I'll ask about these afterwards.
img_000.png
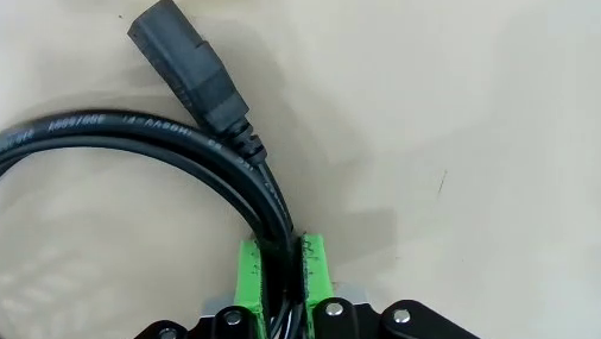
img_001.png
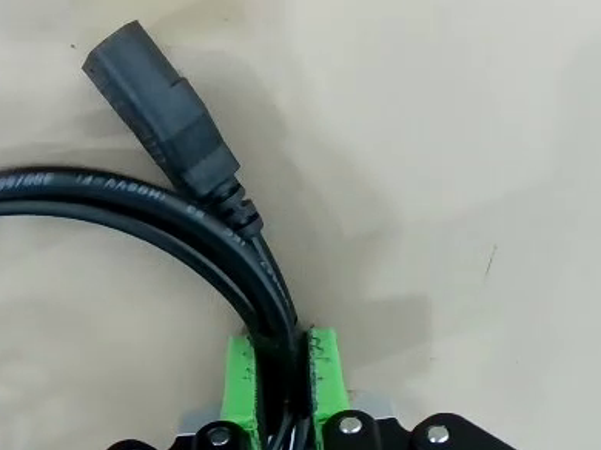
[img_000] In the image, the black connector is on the left.
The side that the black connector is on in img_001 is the left.
